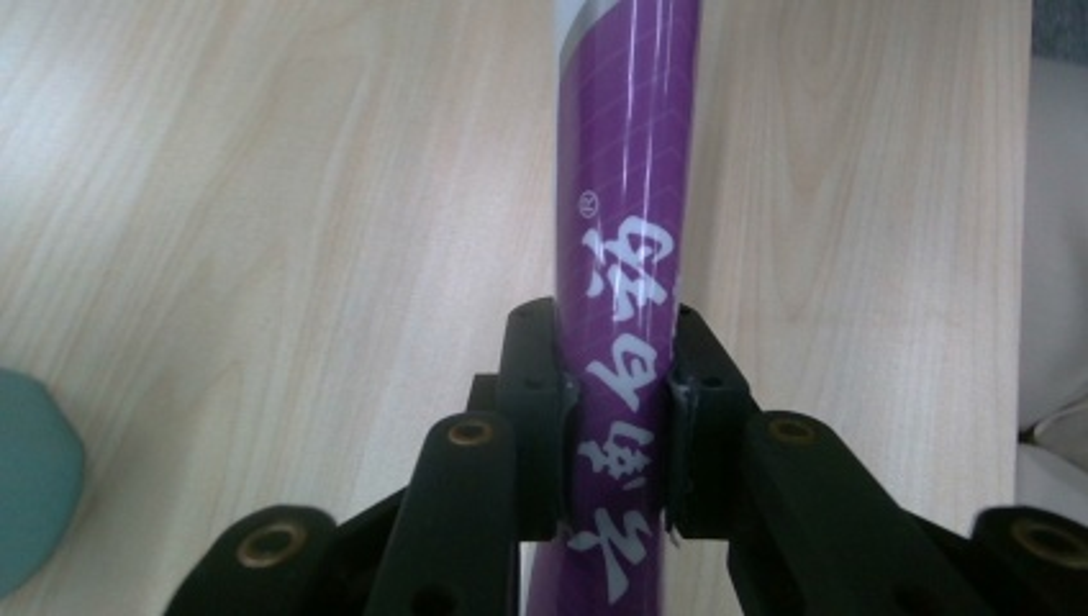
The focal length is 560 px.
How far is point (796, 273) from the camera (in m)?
0.179
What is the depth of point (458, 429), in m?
0.074
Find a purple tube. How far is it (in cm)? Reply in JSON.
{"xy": [629, 44], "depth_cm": 7.5}
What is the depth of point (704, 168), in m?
0.188
